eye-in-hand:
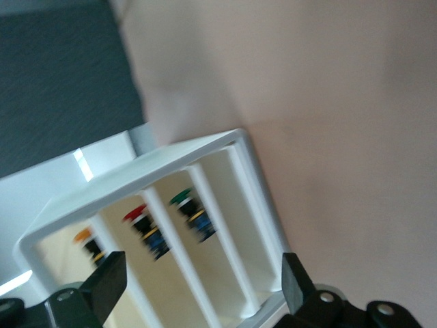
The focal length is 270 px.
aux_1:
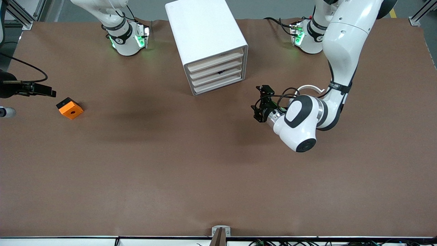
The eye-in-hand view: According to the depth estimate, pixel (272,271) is 0.451 metres from the camera.
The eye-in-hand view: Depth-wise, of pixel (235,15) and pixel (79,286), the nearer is pixel (79,286).
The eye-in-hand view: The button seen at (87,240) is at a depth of 0.342 metres.
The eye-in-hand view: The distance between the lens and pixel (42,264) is 0.260 metres.
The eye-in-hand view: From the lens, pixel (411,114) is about 0.195 metres away.
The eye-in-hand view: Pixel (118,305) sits 0.435 metres from the camera.
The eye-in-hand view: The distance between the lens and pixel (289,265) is 0.135 metres.
